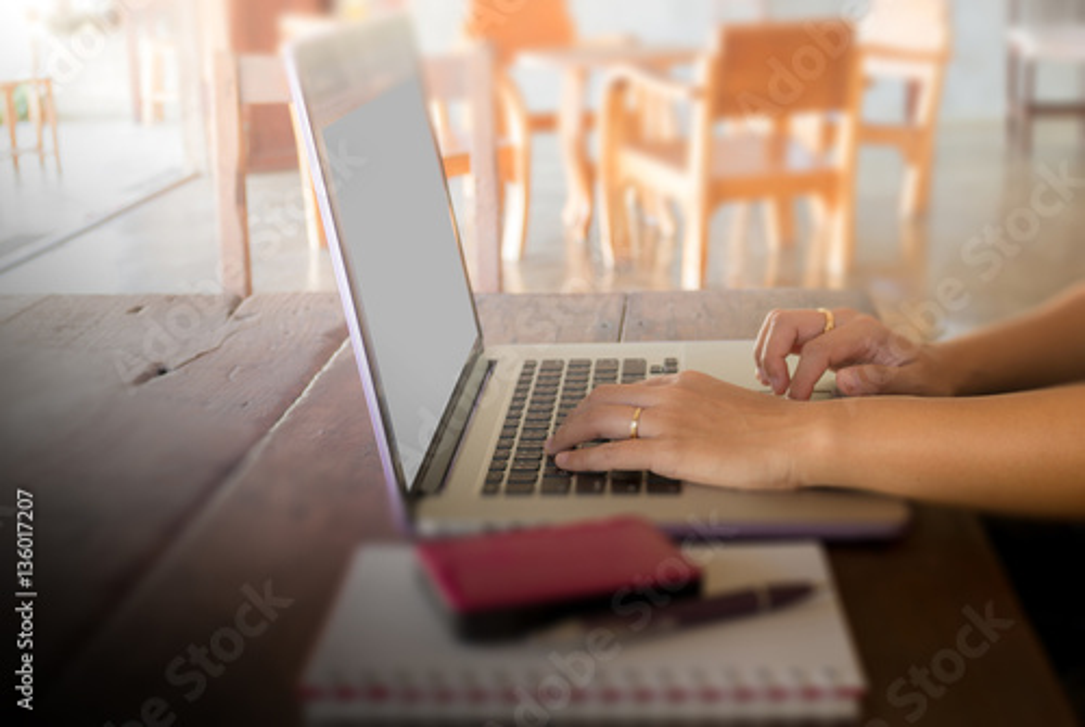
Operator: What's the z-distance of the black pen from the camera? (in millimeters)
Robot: Approx. 751 mm.
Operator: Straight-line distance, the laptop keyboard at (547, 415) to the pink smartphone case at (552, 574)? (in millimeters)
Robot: Approx. 326 mm.
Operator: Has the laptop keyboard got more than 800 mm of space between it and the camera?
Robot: Yes.
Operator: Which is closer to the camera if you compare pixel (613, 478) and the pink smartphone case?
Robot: The pink smartphone case.
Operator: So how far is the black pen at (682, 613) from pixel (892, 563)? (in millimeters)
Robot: Approx. 175 mm.
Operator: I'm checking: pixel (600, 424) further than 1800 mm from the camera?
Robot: No.
